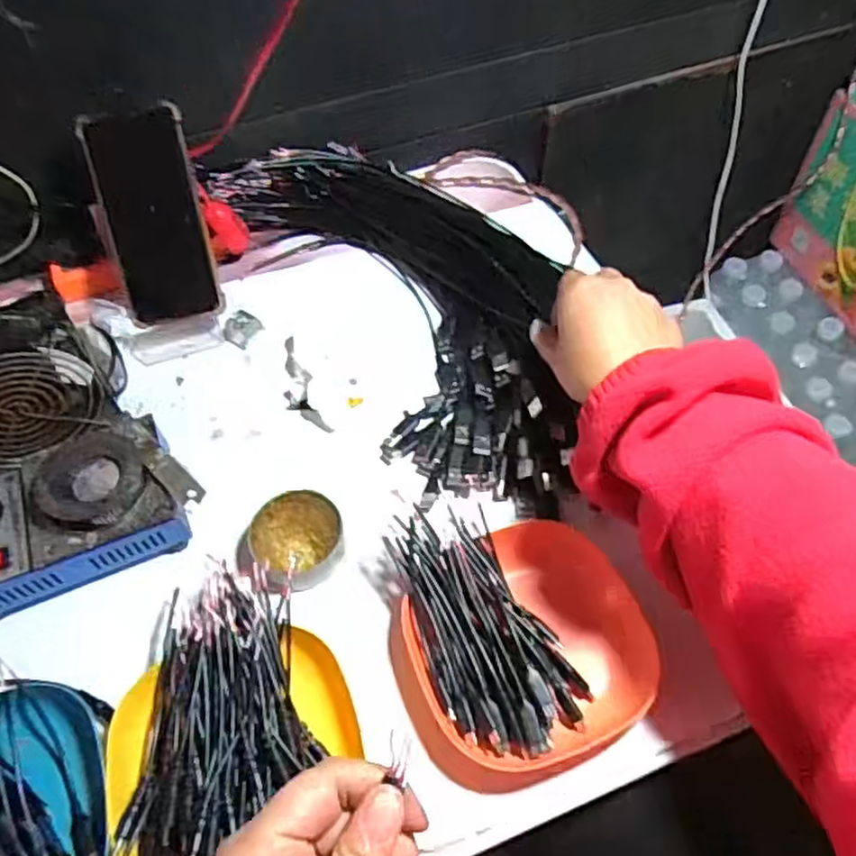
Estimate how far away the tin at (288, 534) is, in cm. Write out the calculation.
Edges: (296, 490), (296, 590)
Physical size ≈ 6.9 cm
Size in pixels = 590 − 490 = 100 px
Focal length ≈ 710 px
Depth = focal length × physical size ÷ size in pixels = 710 × 6.9 ÷ 100 = 49.0 cm
